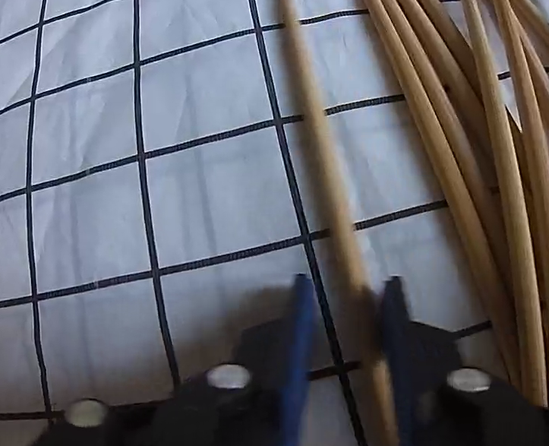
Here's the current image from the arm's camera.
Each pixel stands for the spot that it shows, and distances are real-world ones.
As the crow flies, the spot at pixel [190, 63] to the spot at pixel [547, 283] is 137 millimetres.
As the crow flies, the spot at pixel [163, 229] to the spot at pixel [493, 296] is 100 millimetres.
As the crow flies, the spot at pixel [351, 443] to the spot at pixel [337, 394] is 15 millimetres.
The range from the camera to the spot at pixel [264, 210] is 139 millimetres.
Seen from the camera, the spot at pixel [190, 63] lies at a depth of 157 millimetres.
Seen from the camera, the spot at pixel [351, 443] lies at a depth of 117 millimetres.
